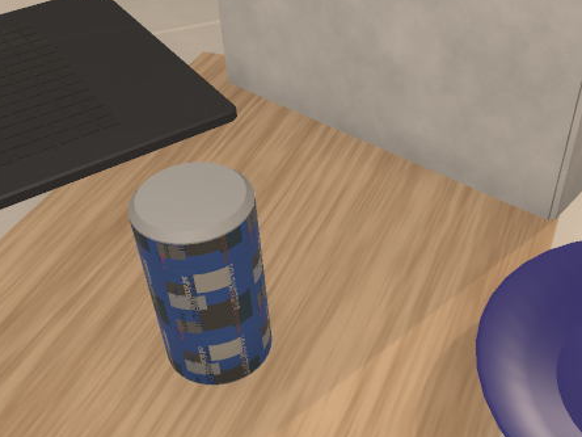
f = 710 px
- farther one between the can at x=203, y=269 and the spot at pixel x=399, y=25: the spot at pixel x=399, y=25
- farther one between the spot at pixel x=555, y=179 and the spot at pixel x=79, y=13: the spot at pixel x=79, y=13
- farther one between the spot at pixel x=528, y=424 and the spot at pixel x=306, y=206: the spot at pixel x=306, y=206
